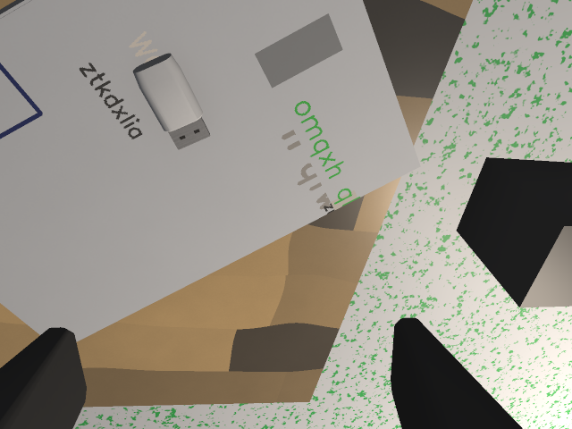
[INFO] tool-frame planar fingertip move to the plug (millimetres; use signs: + is right and down): -31, -28
[INFO] tool-frame planar fingertip move to the spot at (370, 54) (millimetres; count right and down as positive): 45, -42
[INFO] tool-frame planar fingertip move to the spot at (307, 393) (millimetres; positive means right and down): 27, 193
[INFO] tool-frame planar fingertip move to the spot at (549, 74) (millimetres; use signs: + is right and down): 143, -27
[INFO] the book offset left or right of the gripper (millimetres; count right as positive): -56
[INFO] gripper advance to level with the book (millimetres): 122
